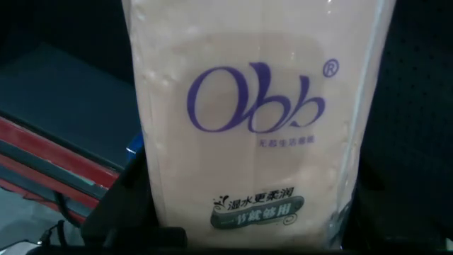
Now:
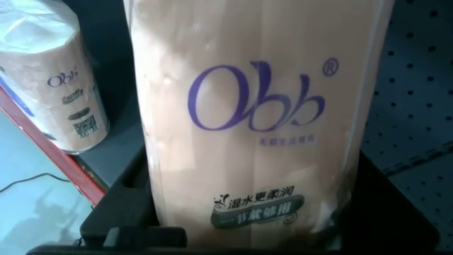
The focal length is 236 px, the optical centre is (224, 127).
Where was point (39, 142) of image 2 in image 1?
out of view
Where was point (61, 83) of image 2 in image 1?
out of view
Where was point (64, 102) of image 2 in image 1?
out of view
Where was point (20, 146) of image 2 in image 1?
out of view
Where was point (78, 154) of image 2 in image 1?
out of view
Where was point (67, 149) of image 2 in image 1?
out of view
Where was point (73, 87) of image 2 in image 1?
out of view
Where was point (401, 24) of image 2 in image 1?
out of view
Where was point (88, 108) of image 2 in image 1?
out of view
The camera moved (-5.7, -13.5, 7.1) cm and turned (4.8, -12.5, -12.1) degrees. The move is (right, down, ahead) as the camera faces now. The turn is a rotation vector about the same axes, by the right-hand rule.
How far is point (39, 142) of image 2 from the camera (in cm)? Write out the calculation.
Match in image 1: out of view, so can't triangulate
Depth by eye ≈ 35.5 cm
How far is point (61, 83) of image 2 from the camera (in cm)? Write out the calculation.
Match in image 1: out of view, so can't triangulate
Depth by eye ≈ 22.8 cm
